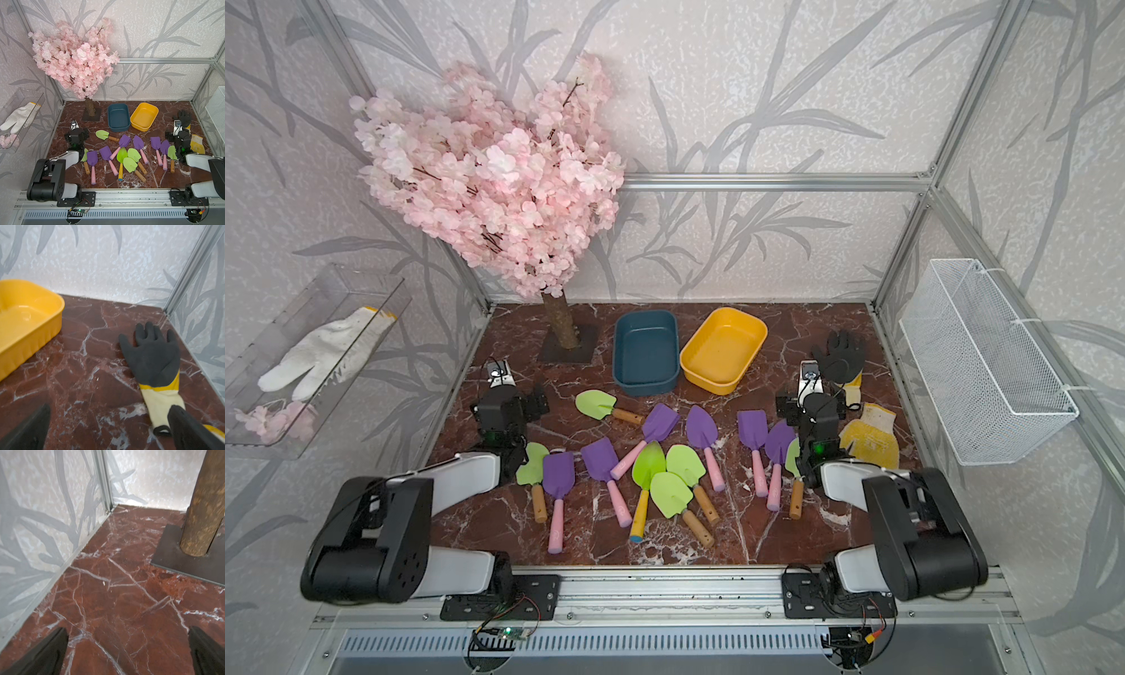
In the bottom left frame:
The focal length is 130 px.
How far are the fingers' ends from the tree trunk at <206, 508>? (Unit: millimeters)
202 mm, roughly.
